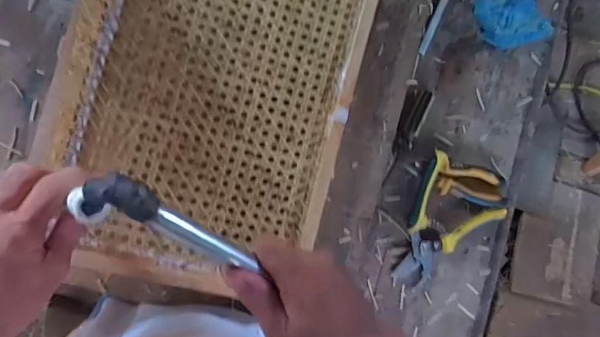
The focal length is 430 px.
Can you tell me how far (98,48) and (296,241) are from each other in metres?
0.298

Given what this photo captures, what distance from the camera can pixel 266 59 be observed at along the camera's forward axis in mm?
486

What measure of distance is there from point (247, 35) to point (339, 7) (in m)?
0.113

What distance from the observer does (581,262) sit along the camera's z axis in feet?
4.652

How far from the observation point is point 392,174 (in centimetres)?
60.5

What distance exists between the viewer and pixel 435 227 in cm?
62.0

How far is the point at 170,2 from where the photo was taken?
46.4cm

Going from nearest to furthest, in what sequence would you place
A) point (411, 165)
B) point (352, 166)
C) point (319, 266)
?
point (319, 266) → point (352, 166) → point (411, 165)

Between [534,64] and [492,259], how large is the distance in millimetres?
293

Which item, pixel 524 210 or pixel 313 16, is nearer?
pixel 313 16

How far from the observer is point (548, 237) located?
4.521 feet

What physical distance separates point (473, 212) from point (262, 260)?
42.1cm

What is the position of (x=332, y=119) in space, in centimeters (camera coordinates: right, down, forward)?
(3.8, -5.7, 49.8)

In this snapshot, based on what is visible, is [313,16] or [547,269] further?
[547,269]

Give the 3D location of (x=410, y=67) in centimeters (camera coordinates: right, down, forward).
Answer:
(15.2, -13.8, 58.6)

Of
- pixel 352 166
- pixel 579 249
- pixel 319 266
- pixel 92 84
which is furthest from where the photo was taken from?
pixel 579 249

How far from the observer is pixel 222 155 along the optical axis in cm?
48.2

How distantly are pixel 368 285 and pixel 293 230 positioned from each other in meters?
0.183

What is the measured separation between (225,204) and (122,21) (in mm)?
223

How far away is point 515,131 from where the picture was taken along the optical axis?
62.8 centimetres

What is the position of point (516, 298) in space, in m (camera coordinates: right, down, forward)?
(0.742, 0.443, 1.460)

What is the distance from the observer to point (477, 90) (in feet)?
2.064

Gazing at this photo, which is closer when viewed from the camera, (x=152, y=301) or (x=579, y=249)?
(x=152, y=301)
